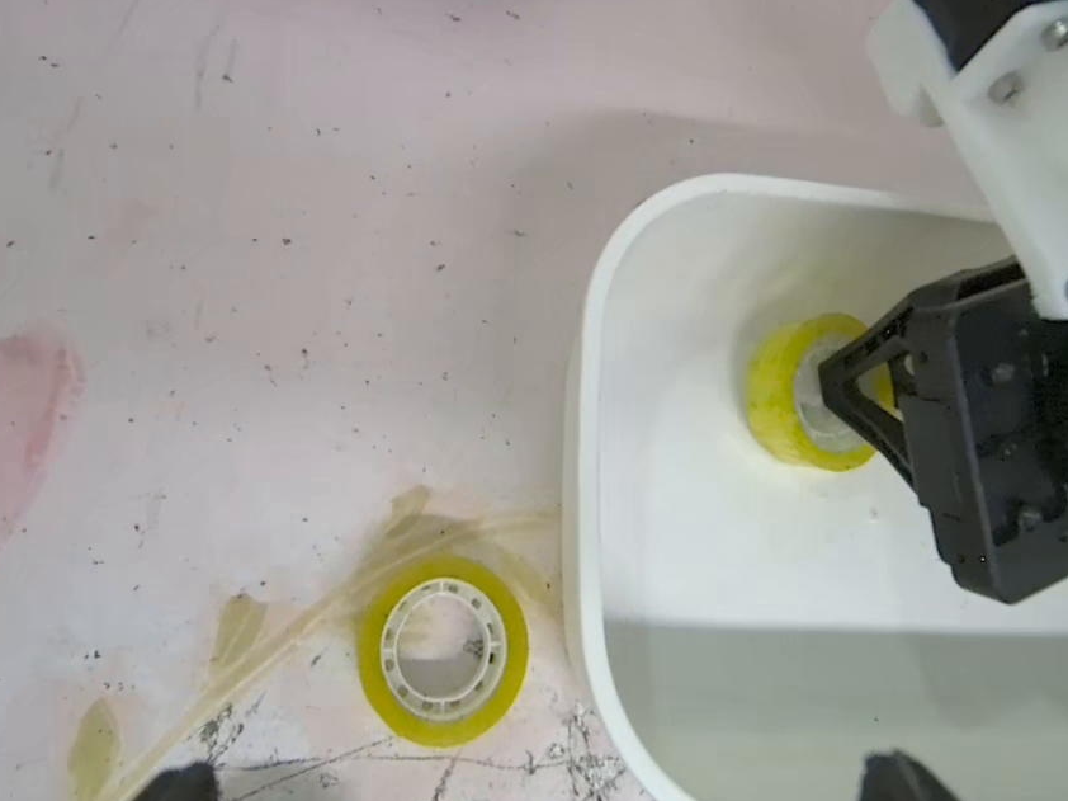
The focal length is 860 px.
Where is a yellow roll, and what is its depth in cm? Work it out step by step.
Location: (423, 717)
Edges: (359, 651), (528, 651)
Apparent size = 528 - 359 = 169 px
True size ~ 4.7 cm
Depth = focal length * true size / apparent size = 860 * 4.7 / 169 = 23.9 cm
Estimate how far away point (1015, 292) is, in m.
0.19
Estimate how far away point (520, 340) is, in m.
0.29
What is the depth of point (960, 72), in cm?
20.7
